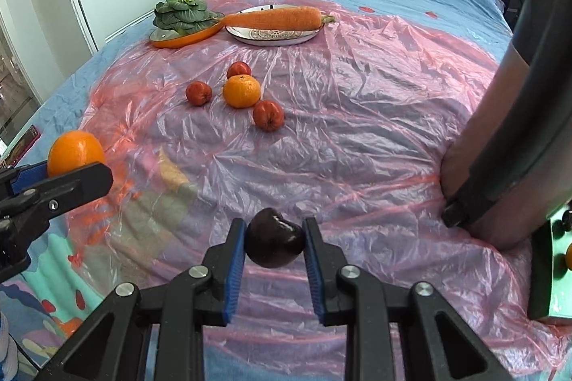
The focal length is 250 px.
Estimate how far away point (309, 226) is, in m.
0.110
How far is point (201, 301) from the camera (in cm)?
6.8
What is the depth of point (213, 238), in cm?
19.1
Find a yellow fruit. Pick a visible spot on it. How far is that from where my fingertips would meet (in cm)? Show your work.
Where the fingertips would meet: at (274, 229), depth ≈ 12.9 cm
Yellow fruit: at (241, 91), depth ≈ 27.7 cm
Ahead = object depth − fingertip depth = 27.7 − 12.9 = 14.8 cm
Right of the fingertips ≈ -3.8 cm
Down from the fingertips ≈ -11.7 cm
Total distance = √(ahead² + right² + down²) = √(14.8² + (-3.8)² + (-11.7)²) = 19.2 cm
